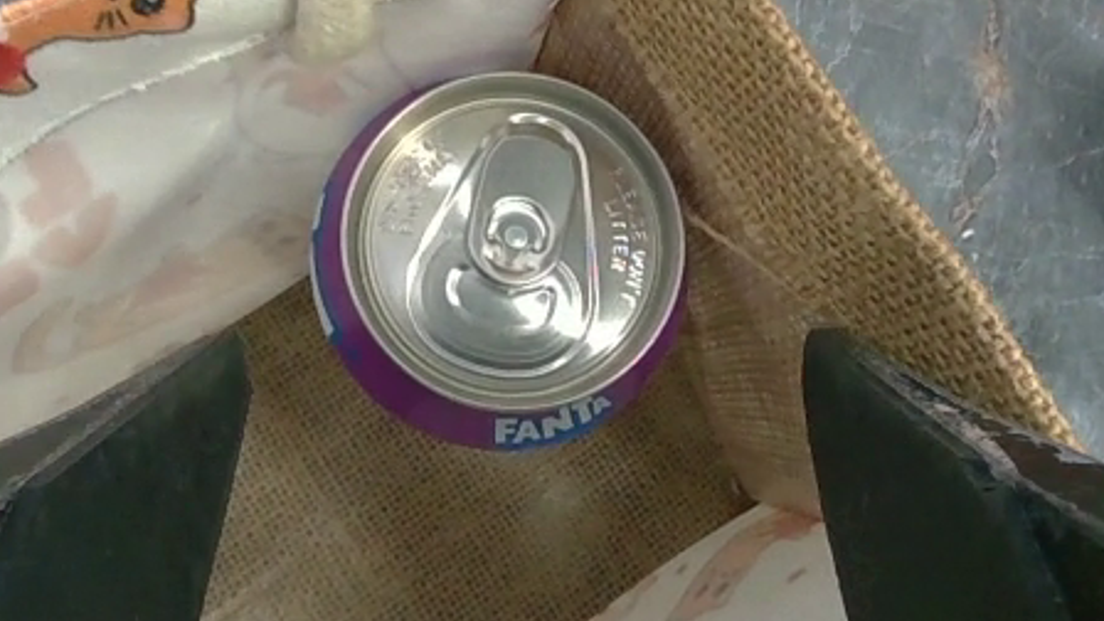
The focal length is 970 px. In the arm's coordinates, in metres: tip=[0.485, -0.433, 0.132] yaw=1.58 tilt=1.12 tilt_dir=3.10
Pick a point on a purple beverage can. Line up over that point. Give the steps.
Purple beverage can: at (501, 227)
Going straight down, the gripper lands at: (519, 349)
Gap right in the picture ≈ -0.003 m
Gap up in the picture ≈ 0.018 m
Picture right, in the arm's axes = (cos(yaw), sin(yaw)) = (cos(1.58), sin(1.58)) = (-0.009, 1.000)
Picture up, in the arm's axes = (-sin(yaw), cos(yaw)) = (-1.000, -0.009)
Move = gap right × picture right + gap up × picture up = -0.003 × (-0.009, 1.000) + 0.018 × (-1.000, -0.009) = (-0.018, -0.003) m
Target = tip + move = (0.485, -0.433) + (-0.018, -0.003) = (0.467, -0.436) m
Distance to move = √((-0.018)² + (-0.003)²) = 0.018 m
Lined up to begin with (within 0.02 m)? 0.018 < 0.02, so yes
